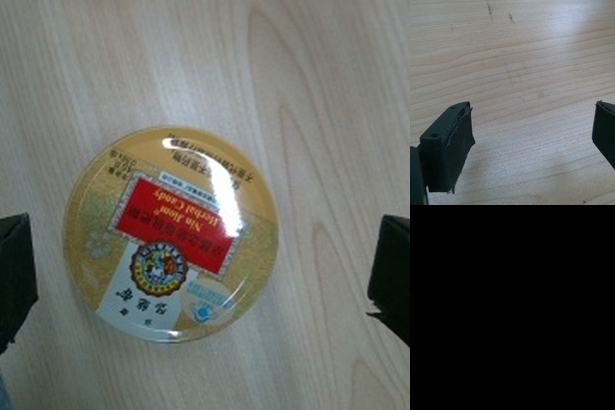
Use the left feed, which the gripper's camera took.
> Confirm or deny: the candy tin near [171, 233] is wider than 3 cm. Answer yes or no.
yes
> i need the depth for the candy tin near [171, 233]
About 0.114 m from the camera.
